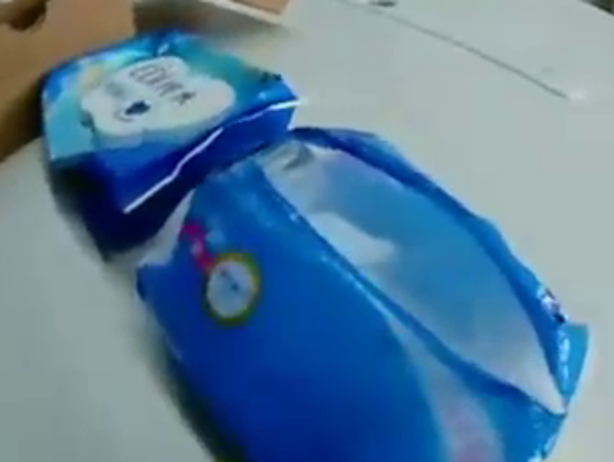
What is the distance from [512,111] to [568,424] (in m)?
0.228

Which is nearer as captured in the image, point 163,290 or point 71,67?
point 163,290

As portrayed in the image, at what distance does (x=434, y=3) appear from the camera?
18.40 inches

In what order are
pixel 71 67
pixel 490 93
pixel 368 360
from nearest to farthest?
pixel 368 360 → pixel 71 67 → pixel 490 93

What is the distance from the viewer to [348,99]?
273 mm

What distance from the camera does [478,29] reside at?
0.405 metres

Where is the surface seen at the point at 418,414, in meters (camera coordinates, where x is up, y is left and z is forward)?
(-0.038, -0.022, 0.079)

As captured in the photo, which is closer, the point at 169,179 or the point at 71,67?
the point at 169,179

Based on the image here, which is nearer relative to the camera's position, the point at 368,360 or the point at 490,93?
the point at 368,360

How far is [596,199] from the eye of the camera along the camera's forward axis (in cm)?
20.8

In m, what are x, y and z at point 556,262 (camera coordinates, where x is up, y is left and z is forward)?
(-0.013, -0.117, 0.174)

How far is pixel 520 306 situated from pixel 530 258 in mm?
99

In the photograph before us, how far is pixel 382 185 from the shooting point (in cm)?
11.7

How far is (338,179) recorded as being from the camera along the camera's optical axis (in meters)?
0.120

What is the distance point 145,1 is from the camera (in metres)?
0.489

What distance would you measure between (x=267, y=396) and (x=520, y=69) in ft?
1.195

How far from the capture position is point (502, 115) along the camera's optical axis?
10.53 inches

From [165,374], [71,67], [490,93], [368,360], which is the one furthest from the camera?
[490,93]

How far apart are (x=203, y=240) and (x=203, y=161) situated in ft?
0.193

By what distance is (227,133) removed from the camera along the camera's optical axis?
17.4cm

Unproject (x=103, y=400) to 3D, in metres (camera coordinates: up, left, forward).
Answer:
(-0.059, 0.078, 0.135)

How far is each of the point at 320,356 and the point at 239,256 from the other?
35 millimetres

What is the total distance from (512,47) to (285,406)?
1.391 ft
